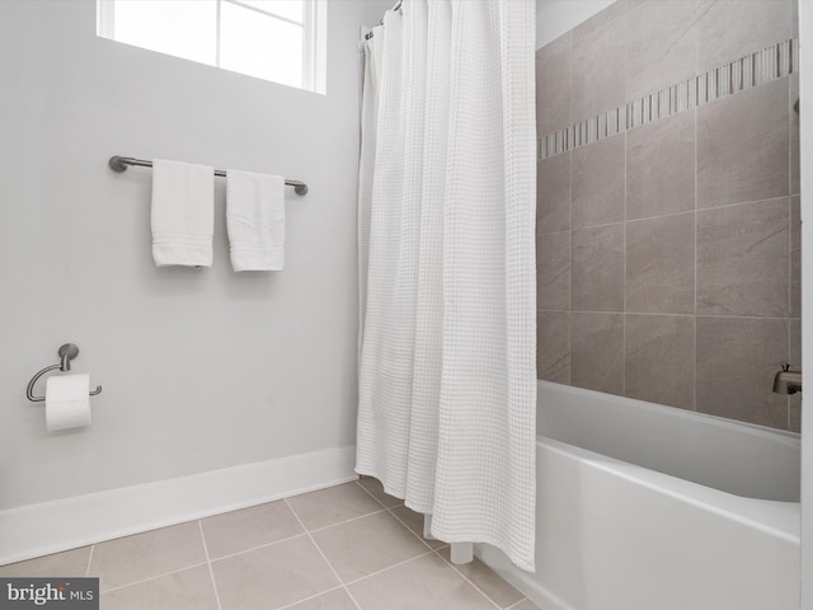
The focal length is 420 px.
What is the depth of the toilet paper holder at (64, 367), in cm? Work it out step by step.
Opposite edges: (26, 387), (102, 387)
True size ≈ 25.5 cm
Size in the image = 102 - 26 = 76 px
Distance from the camera = focal length × true size / size in the image = 420 × 25.5 / 76 = 140.9 cm
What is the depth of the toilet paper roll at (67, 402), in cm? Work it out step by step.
Opposite edges: (67, 373), (67, 429)
True size ≈ 17.4 cm
Size in the image = 429 - 373 = 56 px
Distance from the camera = focal length × true size / size in the image = 420 × 17.4 / 56 = 130.5 cm
